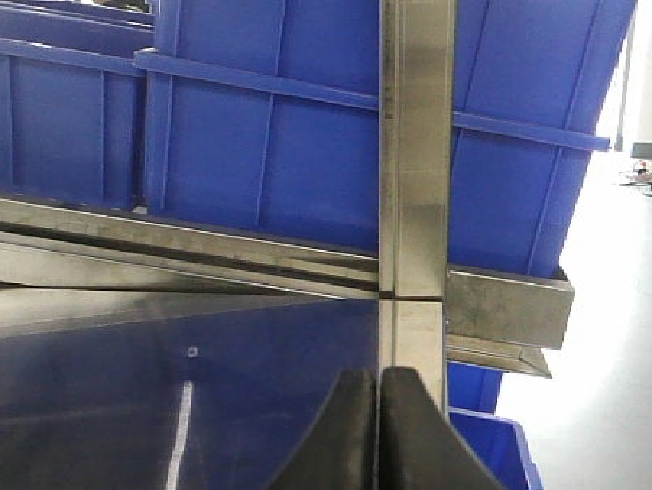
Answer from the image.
**Question:** Say how much deeper pixel (587,356) sits than pixel (349,226).
**Answer:** 182.4 cm

**Question:** Compared with pixel (626,424), is pixel (81,112) farther from the camera?
**Answer:** no

**Question:** Which of pixel (162,216) and pixel (165,487) is the camera farther from?
**Answer:** pixel (162,216)

**Question:** distance from camera to pixel (289,448)?
**Answer:** 44.7 cm

